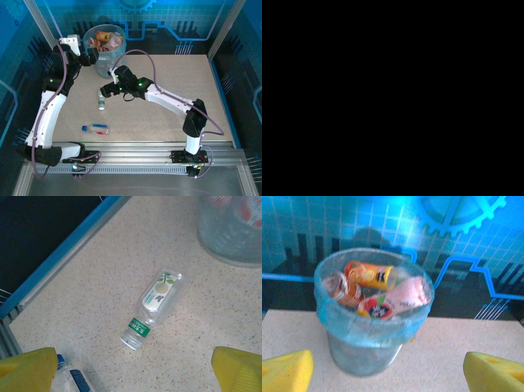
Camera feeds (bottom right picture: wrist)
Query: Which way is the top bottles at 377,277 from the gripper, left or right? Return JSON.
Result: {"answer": "left"}
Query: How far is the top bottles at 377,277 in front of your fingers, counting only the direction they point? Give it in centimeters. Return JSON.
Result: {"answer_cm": 30.4}
